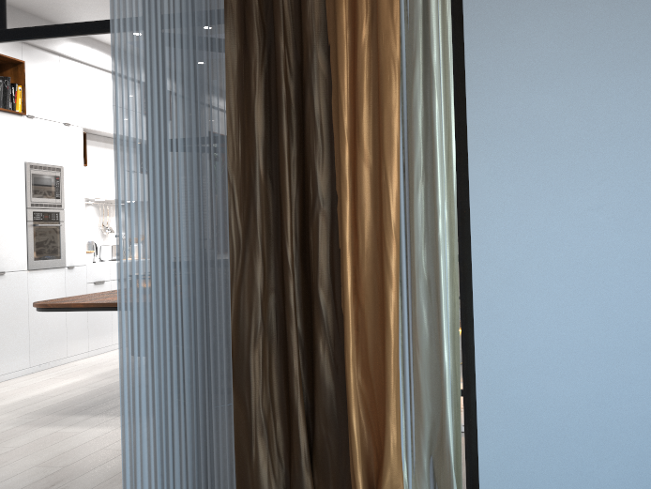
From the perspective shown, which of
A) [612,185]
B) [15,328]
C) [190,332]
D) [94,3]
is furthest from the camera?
[15,328]

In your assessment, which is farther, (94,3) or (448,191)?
(94,3)

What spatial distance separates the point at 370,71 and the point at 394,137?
0.27 m

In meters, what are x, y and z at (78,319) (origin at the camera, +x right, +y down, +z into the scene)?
(-2.51, 0.76, 8.68)

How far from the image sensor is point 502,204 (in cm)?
295

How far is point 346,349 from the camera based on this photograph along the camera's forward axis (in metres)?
2.93

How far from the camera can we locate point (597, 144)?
285cm

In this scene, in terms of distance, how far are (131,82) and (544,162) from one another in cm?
162

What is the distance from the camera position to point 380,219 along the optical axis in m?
2.97

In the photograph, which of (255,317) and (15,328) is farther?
(15,328)

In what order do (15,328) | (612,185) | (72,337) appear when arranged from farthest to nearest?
(72,337) > (15,328) > (612,185)

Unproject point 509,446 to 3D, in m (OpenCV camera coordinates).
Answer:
(0.66, 0.72, 2.96)

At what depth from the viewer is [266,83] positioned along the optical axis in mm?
3045

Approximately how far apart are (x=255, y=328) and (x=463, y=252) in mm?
851

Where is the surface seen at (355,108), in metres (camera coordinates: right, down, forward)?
(0.11, -0.49, 2.99)

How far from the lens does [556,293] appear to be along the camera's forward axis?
290 cm

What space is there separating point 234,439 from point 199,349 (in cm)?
36

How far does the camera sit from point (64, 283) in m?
8.45

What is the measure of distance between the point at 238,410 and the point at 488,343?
918mm

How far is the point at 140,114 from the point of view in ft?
10.8

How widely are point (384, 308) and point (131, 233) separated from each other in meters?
1.05

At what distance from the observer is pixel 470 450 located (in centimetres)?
320

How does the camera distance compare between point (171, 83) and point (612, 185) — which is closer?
point (612, 185)
